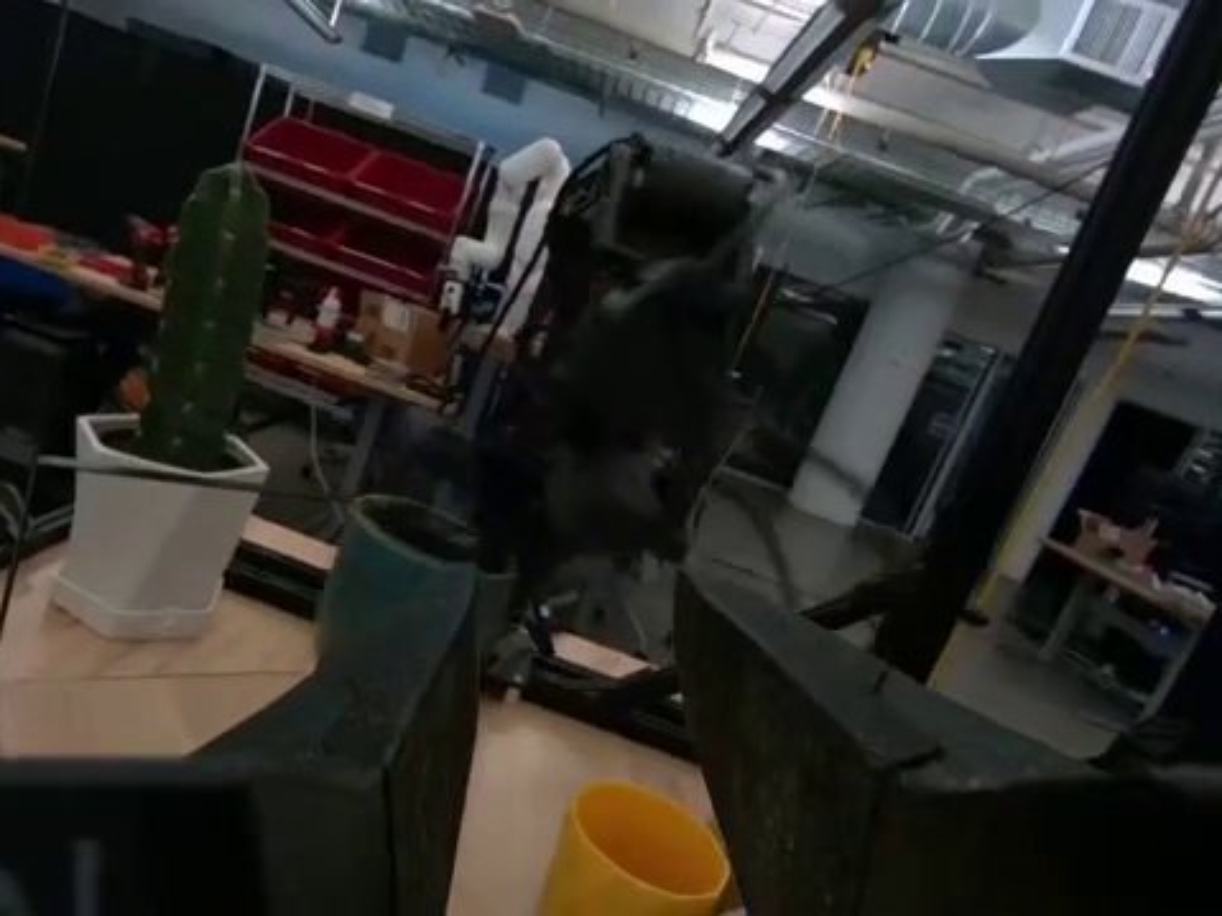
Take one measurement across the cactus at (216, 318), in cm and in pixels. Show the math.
Physical size: about 6.4 cm
Opposite edges: (164, 309), (254, 326)
Apparent size = sqrt((254 - 164)^2 + (326 - 309)^2) = 92 px
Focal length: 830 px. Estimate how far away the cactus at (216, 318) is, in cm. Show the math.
Distance from the camera = focal length * physical size / apparent size = 830 * 6.4 / 92 = 57.7 cm
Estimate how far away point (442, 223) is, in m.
3.483
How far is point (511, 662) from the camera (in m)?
0.742
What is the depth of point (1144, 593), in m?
3.889
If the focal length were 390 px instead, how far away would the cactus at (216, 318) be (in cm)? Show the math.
Distance from the camera = focal length * physical size / apparent size = 390 * 6.4 / 92 = 27.1 cm
